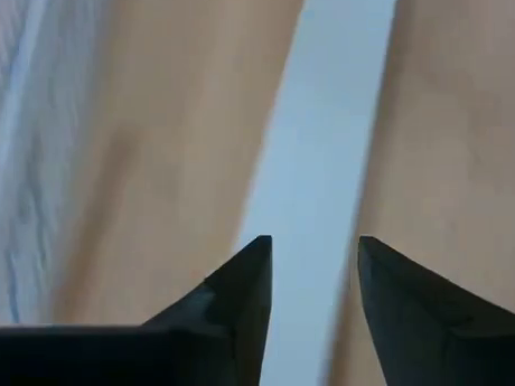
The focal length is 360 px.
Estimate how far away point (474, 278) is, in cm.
18.8
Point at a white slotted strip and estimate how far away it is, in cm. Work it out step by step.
Location: (307, 186)
Edges: (256, 171), (362, 190)
Span in pixels = √((362 − 256)² + (190 − 171)²) = 108 px
Actual span ≈ 6.0 cm
Depth = focal length × actual span / span in pixels = 360 × 6.0 / 108 = 20.0 cm
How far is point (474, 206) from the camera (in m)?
0.20
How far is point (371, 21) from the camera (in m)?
0.23
